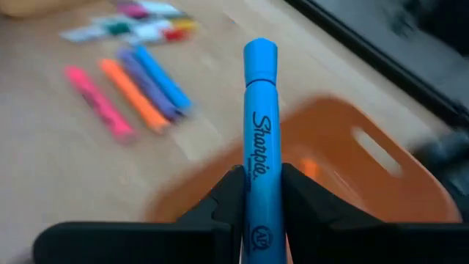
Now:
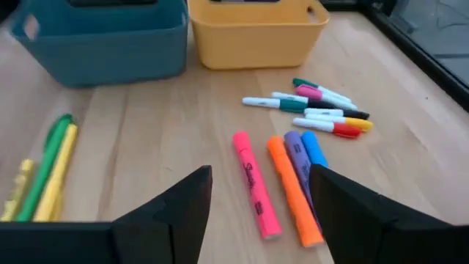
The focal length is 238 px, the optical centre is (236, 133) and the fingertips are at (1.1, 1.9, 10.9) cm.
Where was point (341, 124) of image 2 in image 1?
[168, 29]
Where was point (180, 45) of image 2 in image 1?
out of view
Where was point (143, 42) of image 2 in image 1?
out of view
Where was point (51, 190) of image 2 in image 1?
out of view
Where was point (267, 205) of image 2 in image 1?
[115, 116]
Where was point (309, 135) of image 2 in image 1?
[141, 48]
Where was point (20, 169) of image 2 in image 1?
out of view
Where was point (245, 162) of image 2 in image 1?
[81, 91]
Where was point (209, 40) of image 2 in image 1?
out of view
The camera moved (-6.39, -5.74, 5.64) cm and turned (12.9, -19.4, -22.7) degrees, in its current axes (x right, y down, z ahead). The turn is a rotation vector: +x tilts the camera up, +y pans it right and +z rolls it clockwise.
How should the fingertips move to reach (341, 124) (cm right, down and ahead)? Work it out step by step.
Same point in image 1: (168, 29)
Lens distortion: small
Corrected for the turn = (168, 29) rotated by (-12.9, 19.4, 22.7) degrees = (282, 87)
Disparity in x = 282 − 341 = -59 px
Pixels from centre = 282 − 236 = 46 px
Depth = (focal length × move right − pixels from centre × move ahead) ÷ disparity = (238 × (-6.39) − 46 × 5.64) ÷ (-59) = (-1520.82 − 259.44) ÷ (-59) = -1780.26 ÷ (-59) = 30.2 cm
Right of the camera = (x − centre x) × depth ÷ focal length = (341 − 236) × 30.2 ÷ 238 = 13.3 cm
Down from the camera = (y − centre y) × depth ÷ focal length = (124 − 133) × 30.2 ÷ 238 = -1.1 cm
Offset = (right, down, depth) − fingertips = (13.3, -1.1, 30.2) − (1.1, 1.9, 10.9) = (12.2, -3.0, 19.3) cm
Would closing now pinch that exact spot? no
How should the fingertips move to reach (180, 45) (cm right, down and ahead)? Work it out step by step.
Same point in image 1: out of view, so can't triangulate
Depth by eye ≈ 32.0 cm
Right of the camera = (x − centre x) × depth ÷ focal length = (180 − 236) × 32.0 ÷ 238 = -7.5 cm
Down from the camera = (y − centre y) × depth ÷ focal length = (45 − 133) × 32.0 ÷ 238 = -11.8 cm
Offset = (right, down, depth) − fingertips = (-7.5, -11.8, 32.0) − (1.1, 1.9, 10.9) = (-8.6, -13.7, 21.1) cm
Would closing now pinch that exact spot? no
